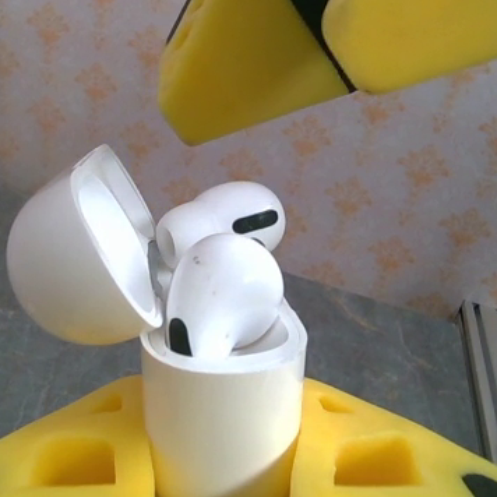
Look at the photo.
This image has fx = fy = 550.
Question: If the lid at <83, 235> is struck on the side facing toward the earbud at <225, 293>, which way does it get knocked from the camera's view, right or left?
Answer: Left.

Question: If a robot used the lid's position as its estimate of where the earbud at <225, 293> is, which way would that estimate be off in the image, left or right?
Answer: Left.

